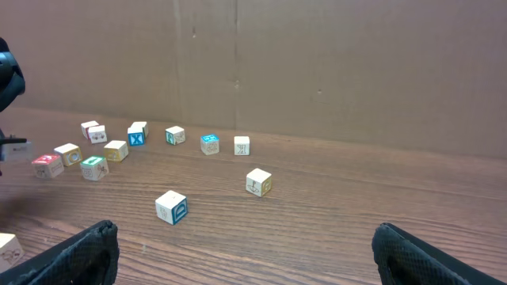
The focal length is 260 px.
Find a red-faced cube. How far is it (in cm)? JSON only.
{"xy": [47, 165], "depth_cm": 42.7}
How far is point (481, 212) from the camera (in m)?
0.387
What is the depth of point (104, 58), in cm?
66.3
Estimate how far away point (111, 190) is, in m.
0.414
